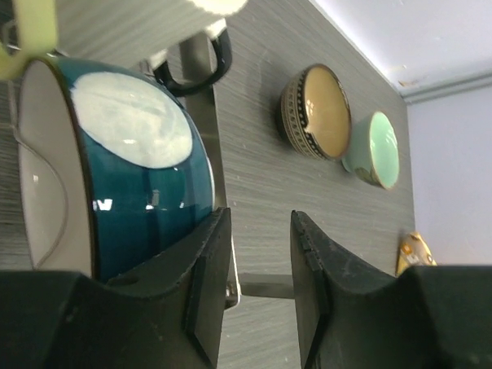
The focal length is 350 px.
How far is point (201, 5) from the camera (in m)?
0.15
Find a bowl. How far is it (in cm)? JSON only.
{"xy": [314, 112], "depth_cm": 37.5}
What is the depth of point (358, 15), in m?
0.60
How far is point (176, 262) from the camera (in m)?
0.09
